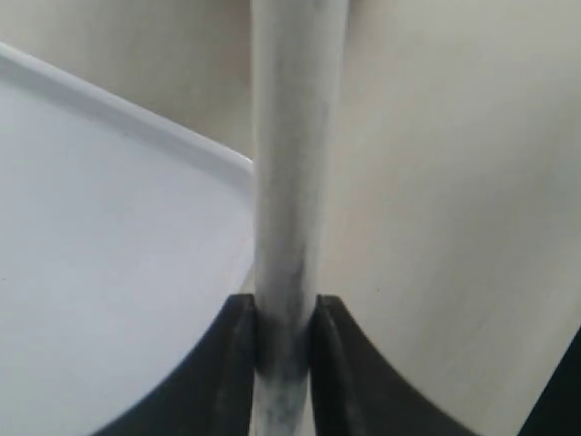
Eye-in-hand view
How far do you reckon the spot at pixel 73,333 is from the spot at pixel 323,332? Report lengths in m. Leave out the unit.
0.234
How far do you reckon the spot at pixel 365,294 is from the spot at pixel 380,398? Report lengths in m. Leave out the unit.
0.228
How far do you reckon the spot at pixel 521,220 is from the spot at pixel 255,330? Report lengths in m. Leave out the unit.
0.245
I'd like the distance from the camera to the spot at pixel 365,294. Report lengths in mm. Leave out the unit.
302
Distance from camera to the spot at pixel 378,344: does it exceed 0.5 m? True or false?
false
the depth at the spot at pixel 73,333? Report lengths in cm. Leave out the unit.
28.7
